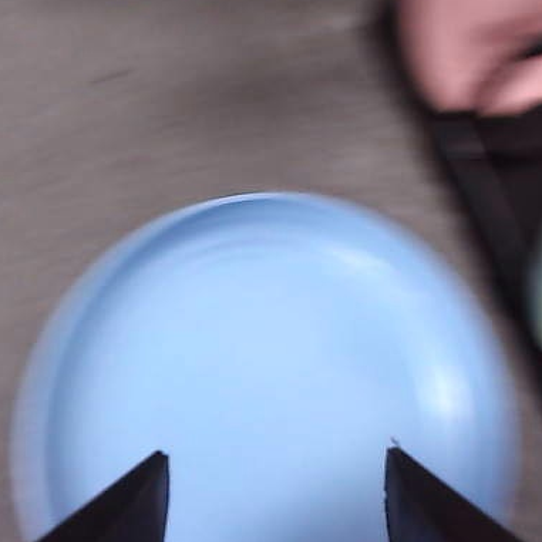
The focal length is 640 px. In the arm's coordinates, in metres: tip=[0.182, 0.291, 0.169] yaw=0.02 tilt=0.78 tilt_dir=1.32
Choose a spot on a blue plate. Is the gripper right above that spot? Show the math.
Blue plate: at (269, 340)
Going straight down, the gripper lands at: (180, 521)
Offset right in the image: about 0.035 m
Offset up in the image: about 0.077 m
Image right, in the arm's axes = (cos(yaw), sin(yaw)) = (cos(0.02), sin(0.02)) = (1.000, 0.020)
Image up, in the arm's axes = (-sin(yaw), cos(yaw)) = (-0.020, 1.000)
Move = offset right * image right + offset up * image up = 0.035 * (1.000, 0.020) + 0.077 * (-0.020, 1.000) = (0.033, 0.078) m
New position = tip + move = (0.182, 0.291) + (0.033, 0.078) = (0.215, 0.369) m
Length of the move = sqrt(0.033^2 + 0.078^2) = 0.085 m
Lined up (within 0.02 m)? 0.085 >= 0.02, so no
